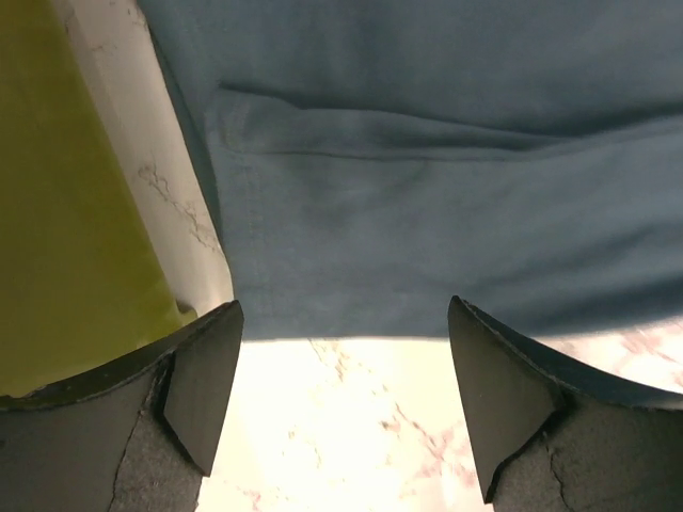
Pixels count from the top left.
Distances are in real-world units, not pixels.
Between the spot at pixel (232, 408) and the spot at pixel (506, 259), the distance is 0.209 metres.
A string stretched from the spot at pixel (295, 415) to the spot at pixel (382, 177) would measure 0.176 metres.
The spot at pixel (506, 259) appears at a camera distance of 0.210 metres.
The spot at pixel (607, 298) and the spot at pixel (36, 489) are 0.231 metres apart.
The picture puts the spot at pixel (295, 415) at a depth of 0.285 metres.
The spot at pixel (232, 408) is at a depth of 0.293 metres.
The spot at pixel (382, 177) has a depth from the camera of 0.203 metres.
